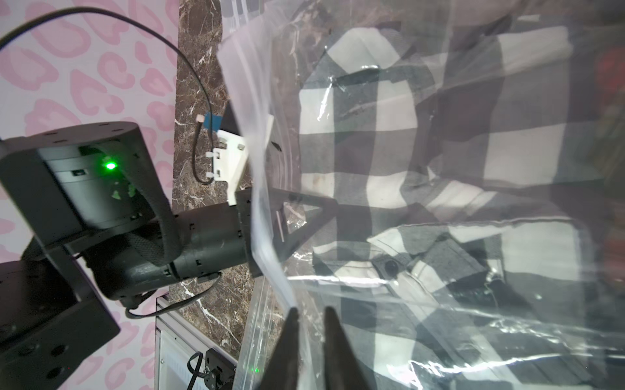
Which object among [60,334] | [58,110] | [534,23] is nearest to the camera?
[60,334]

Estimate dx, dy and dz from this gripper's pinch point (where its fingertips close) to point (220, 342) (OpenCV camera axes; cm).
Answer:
(-17.0, 21.0, 32.1)

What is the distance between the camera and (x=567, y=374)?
164mm

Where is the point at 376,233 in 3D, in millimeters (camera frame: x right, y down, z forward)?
(69, 36, 225)

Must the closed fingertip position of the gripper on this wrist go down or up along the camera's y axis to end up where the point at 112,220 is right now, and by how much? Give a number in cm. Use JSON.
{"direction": "up", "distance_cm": 3.6}

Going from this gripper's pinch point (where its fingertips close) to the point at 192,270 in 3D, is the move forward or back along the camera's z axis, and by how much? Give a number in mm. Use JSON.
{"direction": "forward", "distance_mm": 77}

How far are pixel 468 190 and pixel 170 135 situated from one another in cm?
59.9

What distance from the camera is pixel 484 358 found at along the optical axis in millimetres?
188

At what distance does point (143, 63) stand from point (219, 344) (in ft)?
1.85

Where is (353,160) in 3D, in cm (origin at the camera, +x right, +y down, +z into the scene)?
(4.6, -3.5, 23.0)

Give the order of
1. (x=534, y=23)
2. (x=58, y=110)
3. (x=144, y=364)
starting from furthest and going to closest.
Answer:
(x=144, y=364) > (x=58, y=110) > (x=534, y=23)

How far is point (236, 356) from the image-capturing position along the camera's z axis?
15.49 inches

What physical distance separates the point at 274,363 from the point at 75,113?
1.848 feet

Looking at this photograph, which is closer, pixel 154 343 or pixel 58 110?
pixel 58 110

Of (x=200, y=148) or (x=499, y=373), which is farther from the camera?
(x=200, y=148)

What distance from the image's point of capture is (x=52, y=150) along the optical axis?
0.12 metres

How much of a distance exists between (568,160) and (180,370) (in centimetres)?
70.5

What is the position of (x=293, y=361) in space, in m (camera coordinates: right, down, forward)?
(-0.005, 0.047, 0.066)

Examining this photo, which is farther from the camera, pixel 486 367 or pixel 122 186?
pixel 486 367

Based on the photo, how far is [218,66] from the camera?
1.329 ft

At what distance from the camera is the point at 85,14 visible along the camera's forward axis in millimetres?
391

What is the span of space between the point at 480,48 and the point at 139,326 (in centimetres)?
77.2

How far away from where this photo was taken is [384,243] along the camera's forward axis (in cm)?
22.3

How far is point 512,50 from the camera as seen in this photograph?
0.18 metres

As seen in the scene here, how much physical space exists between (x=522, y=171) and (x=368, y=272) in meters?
0.15

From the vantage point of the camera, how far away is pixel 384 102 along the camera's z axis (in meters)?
0.22

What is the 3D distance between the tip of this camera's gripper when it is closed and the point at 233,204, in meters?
0.12
